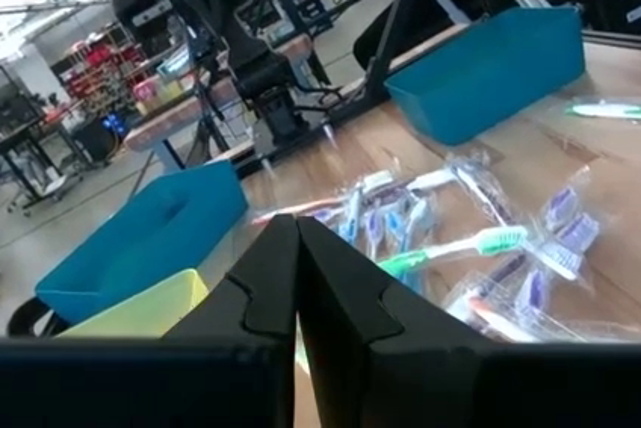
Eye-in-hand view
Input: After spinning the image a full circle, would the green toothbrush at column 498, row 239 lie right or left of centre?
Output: right
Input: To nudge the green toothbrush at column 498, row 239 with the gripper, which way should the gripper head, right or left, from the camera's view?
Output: right
